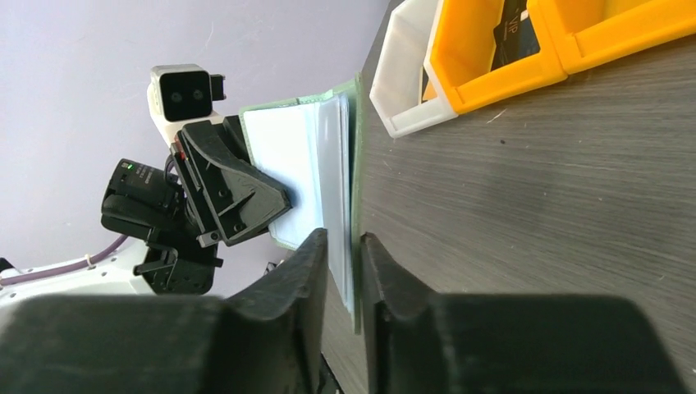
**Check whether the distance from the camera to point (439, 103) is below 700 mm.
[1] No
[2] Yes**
[2] Yes

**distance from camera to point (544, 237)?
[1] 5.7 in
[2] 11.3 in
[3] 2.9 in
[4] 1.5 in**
[2] 11.3 in

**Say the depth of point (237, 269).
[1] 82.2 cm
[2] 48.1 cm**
[1] 82.2 cm

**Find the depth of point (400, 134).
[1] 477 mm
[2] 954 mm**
[1] 477 mm

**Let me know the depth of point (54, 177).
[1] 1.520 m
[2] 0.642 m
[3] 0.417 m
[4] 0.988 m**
[2] 0.642 m

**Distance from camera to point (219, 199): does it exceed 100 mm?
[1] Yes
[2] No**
[1] Yes

